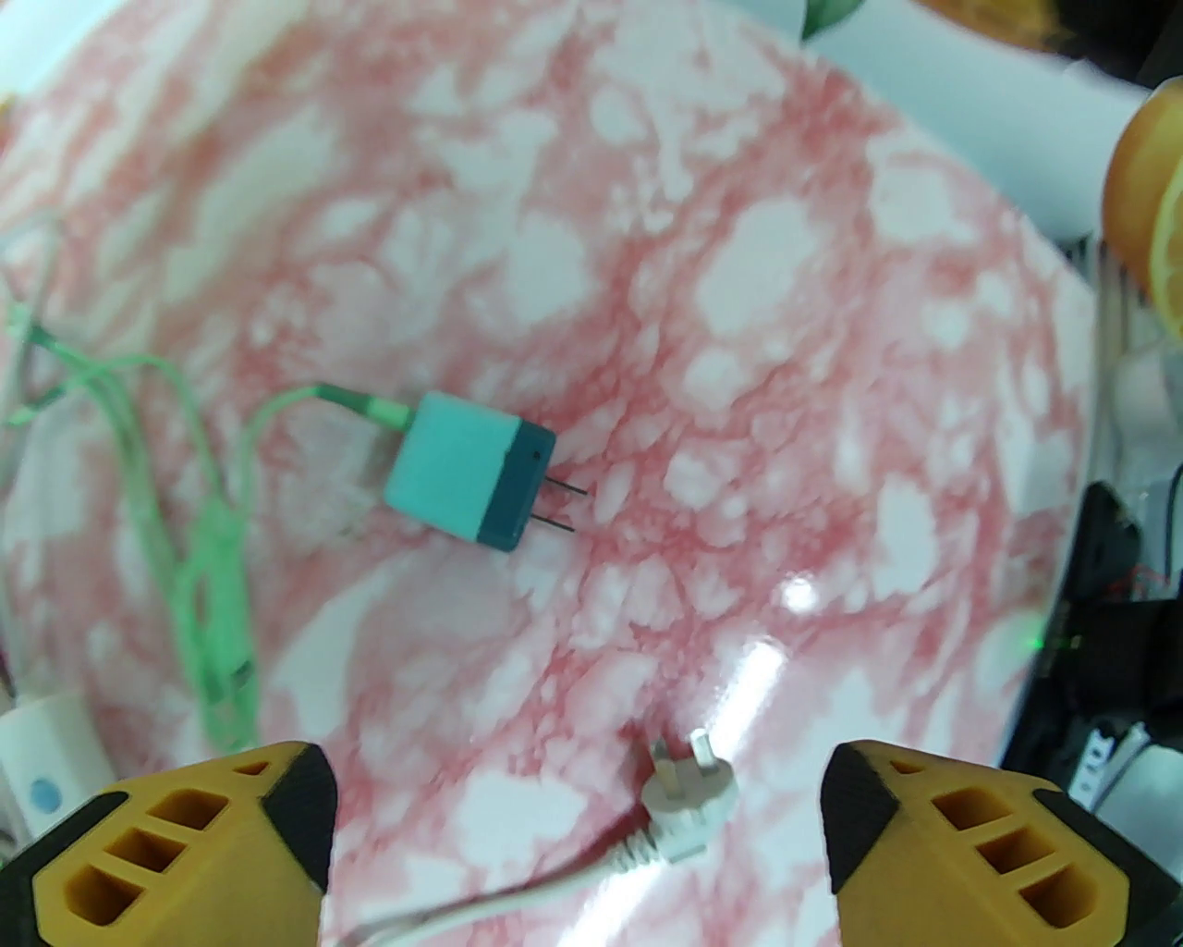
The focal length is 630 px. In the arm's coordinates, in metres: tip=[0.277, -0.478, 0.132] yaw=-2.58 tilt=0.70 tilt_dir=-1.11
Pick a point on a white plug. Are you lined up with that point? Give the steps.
White plug: at (689, 801)
Going straight down, the gripper lands at: (511, 685)
Gap right in the image ≈ 0.056 m
Gap up in the image ≈ -0.039 m
Image right, in the arm's axes = (cos(yaw), sin(yaw)) = (cos(-2.58), sin(-2.58)) = (-0.846, -0.533)
Image up, in the arm's axes = (-sin(yaw), cos(yaw)) = (0.533, -0.846)
Move = gap right * image right + gap up * image up = 0.056 * (-0.846, -0.533) + (-0.039) * (0.533, -0.846) = (-0.068, 0.003) m
New position = tip + move = (0.277, -0.478) + (-0.068, 0.003) = (0.209, -0.475) m
Length of the move = sqrt((-0.068)^2 + 0.003^2) = 0.068 m
Lined up (within 0.02 m)? 0.068 >= 0.02, so no
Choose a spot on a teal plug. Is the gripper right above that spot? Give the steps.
Teal plug: at (472, 471)
Going straight down, the gripper lands at: (511, 685)
Gap right in the image ≈ -0.013 m
Gap up in the image ≈ 0.067 m
Image right, in the arm's axes = (cos(yaw), sin(yaw)) = (cos(-2.58), sin(-2.58)) = (-0.846, -0.533)
Image up, in the arm's axes = (-sin(yaw), cos(yaw)) = (0.533, -0.846)
Move = gap right * image right + gap up * image up = -0.013 * (-0.846, -0.533) + 0.067 * (0.533, -0.846) = (0.047, -0.050) m
New position = tip + move = (0.277, -0.478) + (0.047, -0.050) = (0.324, -0.528) m
Length of the move = sqrt(0.047^2 + (-0.050)^2) = 0.069 m
Lined up (within 0.02 m)? 0.069 >= 0.02, so no
